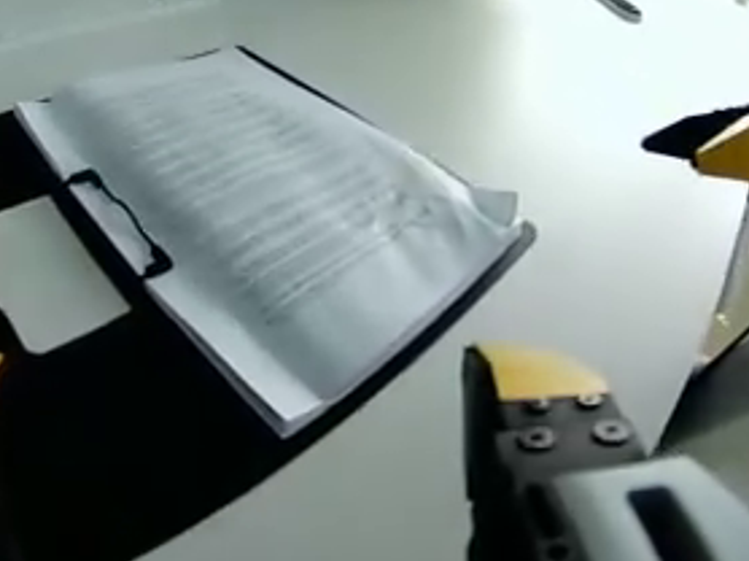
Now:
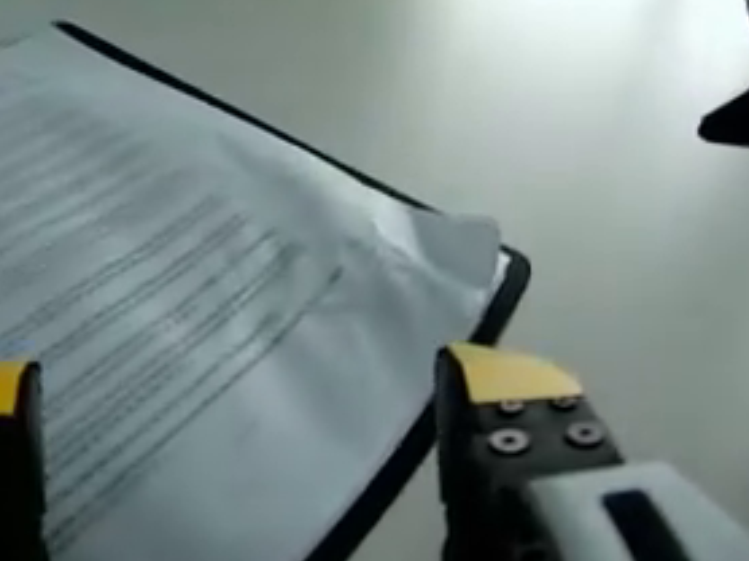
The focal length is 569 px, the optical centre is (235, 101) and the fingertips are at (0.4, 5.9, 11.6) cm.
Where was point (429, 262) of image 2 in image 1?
[478, 211]
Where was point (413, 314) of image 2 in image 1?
[468, 233]
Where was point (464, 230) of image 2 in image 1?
[498, 196]
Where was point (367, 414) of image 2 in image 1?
[441, 273]
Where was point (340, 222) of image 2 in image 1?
[430, 186]
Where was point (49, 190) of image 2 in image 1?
[262, 148]
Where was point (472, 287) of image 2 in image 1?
[501, 226]
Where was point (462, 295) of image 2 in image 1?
[495, 229]
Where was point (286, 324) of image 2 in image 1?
[400, 228]
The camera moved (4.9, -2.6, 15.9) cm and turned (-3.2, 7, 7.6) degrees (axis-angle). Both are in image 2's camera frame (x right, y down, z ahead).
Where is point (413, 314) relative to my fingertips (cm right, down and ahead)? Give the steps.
Match in image 1: (468, 233)
Lens distortion: large, but it mostly cancels out here
Corrected for the turn = (468, 233) rotated by (3.2, -7, -7.6) degrees = (401, 169)
Shift in y = 169 - 314 = -145 px
Pixels from centre = 169 - 101 = 68 px
Depth = (focal length · move down - pixels from centre · move ahead) / shift = (569 · (-2.6) - 68 · 15.9) / (-145) = (-1479.4 - 1081.2) / (-145) = -2560.6 / (-145) = 17.7 cm
Right of the camera ≈ 6.0 cm
Down from the camera ≈ 7.2 cm
From the fingertips = (right, down, depth) - fingertips = (6.0, 7.2, 17.7) - (0.4, 5.9, 11.6) = (5.6, 1.3, 6.1) cm
Between the fingers? no
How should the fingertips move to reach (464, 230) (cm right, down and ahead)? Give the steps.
Match in image 1: (498, 196)
Lens distortion: large, but it mostly cancels out here
Corrected for the turn = (498, 196) rotated by (3.2, -7, -7.6) degrees = (424, 131)
Shift in y = 131 - 230 = -99 px
Pixels from centre = 131 - 101 = 30 px
Depth = (focal length · move down - pixels from centre · move ahead) / shift = (569 · (-2.6) - 30 · 15.9) / (-99) = (-1479.4 - 477) / (-99) = -1956.4 / (-99) = 19.8 cm
Right of the camera ≈ 8.6 cm
Down from the camera ≈ 4.9 cm
From the fingertips = (right, down, depth) - fingertips = (8.6, 4.9, 19.8) - (0.4, 5.9, 11.6) = (8.2, -1.0, 8.2) cm
Between the fingers? no
